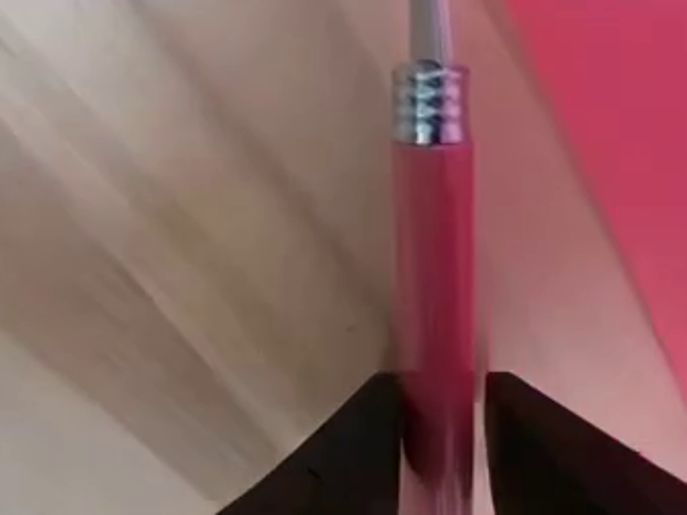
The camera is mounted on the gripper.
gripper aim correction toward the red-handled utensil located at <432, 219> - left by 0.4 cm, up by 3.1 cm
